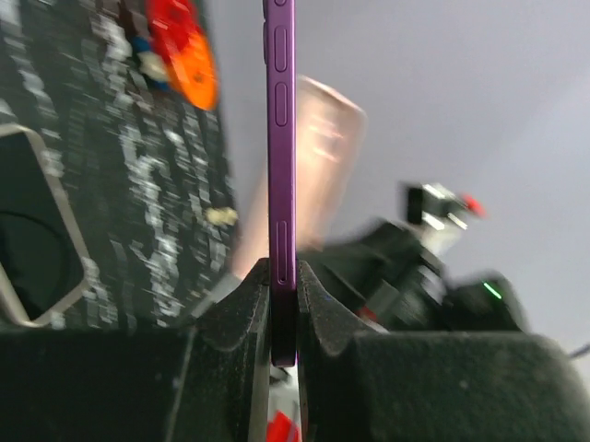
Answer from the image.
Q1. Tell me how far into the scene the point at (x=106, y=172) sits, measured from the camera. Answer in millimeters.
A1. approximately 381 millimeters

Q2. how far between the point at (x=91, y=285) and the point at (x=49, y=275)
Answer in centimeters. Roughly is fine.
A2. approximately 6 centimeters

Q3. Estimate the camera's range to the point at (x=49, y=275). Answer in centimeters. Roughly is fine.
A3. approximately 30 centimeters

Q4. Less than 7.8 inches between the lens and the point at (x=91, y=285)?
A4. no

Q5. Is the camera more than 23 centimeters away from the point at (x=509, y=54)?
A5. yes

